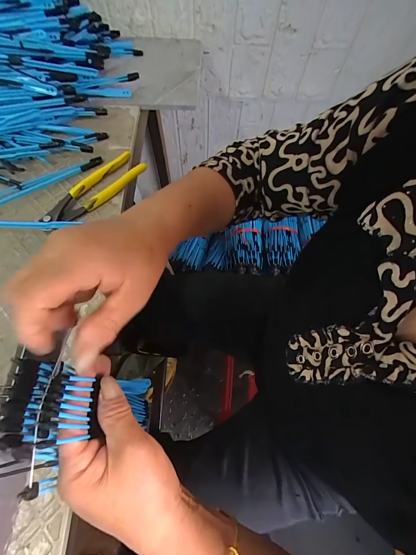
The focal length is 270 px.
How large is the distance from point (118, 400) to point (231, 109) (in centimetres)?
67.3

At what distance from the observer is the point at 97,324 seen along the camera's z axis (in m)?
0.164

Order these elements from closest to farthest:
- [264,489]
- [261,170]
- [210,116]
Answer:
[261,170] → [264,489] → [210,116]

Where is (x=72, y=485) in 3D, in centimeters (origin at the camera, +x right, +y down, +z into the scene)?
(-8.5, 13.0, 16.7)

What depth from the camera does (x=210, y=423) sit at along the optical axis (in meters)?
0.955

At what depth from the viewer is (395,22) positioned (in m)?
0.465

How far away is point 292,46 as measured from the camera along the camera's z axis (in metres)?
0.518

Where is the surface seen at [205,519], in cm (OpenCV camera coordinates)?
(-0.1, 17.9, 19.8)

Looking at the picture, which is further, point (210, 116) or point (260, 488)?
point (210, 116)

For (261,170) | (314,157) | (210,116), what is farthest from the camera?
(210,116)

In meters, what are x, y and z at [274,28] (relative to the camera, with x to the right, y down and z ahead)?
(0.123, -0.462, 0.494)

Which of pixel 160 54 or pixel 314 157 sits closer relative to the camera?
pixel 314 157

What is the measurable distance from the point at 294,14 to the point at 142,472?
0.696 metres

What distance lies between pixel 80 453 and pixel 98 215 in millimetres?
295

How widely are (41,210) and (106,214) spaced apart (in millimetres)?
88

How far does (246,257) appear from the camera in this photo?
783mm

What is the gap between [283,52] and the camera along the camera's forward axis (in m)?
0.530

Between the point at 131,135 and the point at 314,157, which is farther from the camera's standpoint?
the point at 131,135

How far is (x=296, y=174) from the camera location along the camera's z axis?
26.5 cm

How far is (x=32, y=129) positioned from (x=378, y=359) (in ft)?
1.706

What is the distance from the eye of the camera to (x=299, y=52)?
529mm

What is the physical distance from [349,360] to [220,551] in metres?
0.166

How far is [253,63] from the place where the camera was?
21.80 inches
